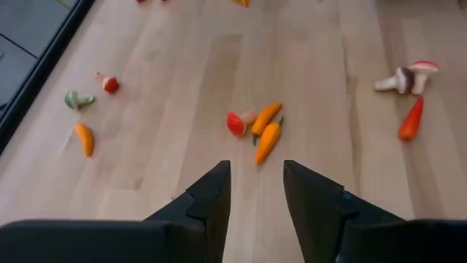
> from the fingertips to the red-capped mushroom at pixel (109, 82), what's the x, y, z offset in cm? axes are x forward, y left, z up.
[24.2, 19.8, 9.6]
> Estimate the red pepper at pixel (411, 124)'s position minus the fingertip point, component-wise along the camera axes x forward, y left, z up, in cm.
[12.5, -16.6, 2.9]
